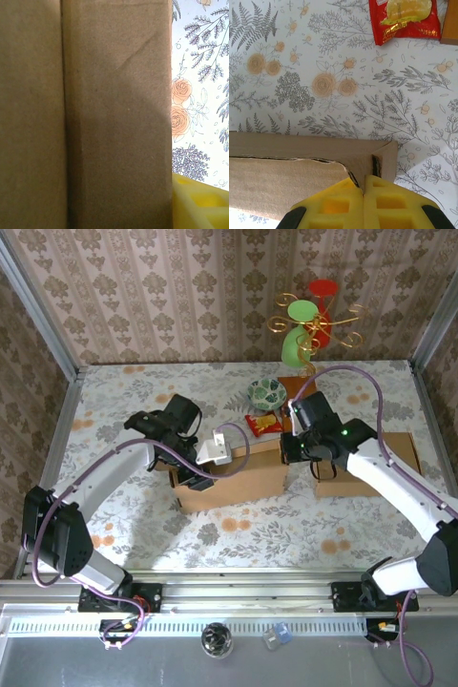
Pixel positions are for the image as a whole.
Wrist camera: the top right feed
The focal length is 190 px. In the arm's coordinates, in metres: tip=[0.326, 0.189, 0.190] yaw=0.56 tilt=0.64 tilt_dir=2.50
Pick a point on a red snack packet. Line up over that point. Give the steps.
Red snack packet: pixel (405, 16)
Where the gripper would land: (395, 157)
Gap right in the picture ≈ 0.025 m
Gap up in the picture ≈ 0.193 m
Picture right, in the arm's axes = (cos(yaw), sin(yaw)) = (cos(0.56), sin(0.56)) = (0.847, 0.531)
Picture up, in the arm's axes = (-sin(yaw), cos(yaw)) = (-0.531, 0.847)
Move = gap right · picture right + gap up · picture up = 0.025 · (0.847, 0.531) + 0.193 · (-0.531, 0.847) = (-0.081, 0.177) m
Goal = tip + move = (0.326, 0.189) + (-0.081, 0.177) = (0.245, 0.366) m
Length of the move = √((-0.081)² + 0.177²) = 0.195 m
Already lined up (within 0.02 m)? 0.195 ≥ 0.02, so no
